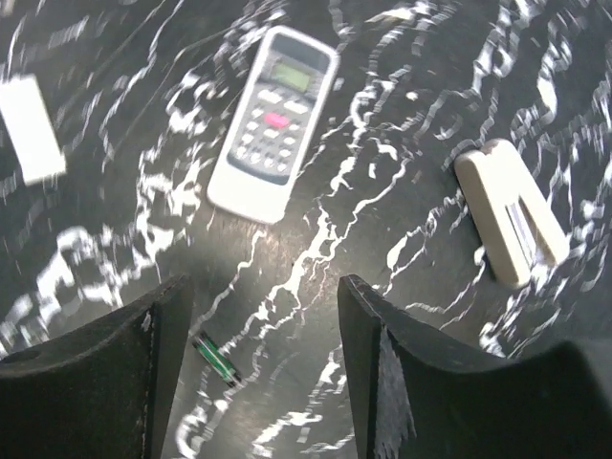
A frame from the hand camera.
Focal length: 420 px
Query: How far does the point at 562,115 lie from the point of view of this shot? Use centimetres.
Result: about 35.5 cm
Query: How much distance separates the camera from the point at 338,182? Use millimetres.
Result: about 309 mm
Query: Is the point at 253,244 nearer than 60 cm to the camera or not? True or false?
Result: true
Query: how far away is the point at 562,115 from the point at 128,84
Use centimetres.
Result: about 34.4 cm
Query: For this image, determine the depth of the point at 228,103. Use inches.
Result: about 11.5 in
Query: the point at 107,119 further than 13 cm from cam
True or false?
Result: true
